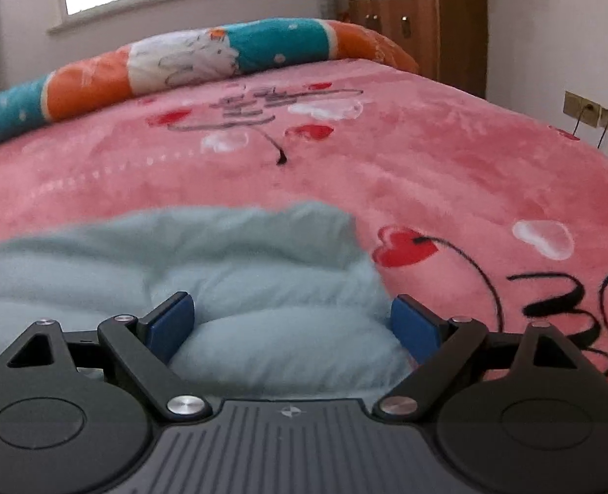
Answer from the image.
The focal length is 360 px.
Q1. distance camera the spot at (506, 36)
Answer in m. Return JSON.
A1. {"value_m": 1.221}

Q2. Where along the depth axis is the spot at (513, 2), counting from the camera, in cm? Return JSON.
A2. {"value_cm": 106.0}

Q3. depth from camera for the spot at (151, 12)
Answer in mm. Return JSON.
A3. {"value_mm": 1812}

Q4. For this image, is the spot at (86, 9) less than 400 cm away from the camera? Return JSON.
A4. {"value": true}

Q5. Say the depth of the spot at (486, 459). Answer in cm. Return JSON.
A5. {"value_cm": 4.3}

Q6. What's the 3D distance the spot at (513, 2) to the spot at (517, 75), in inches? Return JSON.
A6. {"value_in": 13.5}

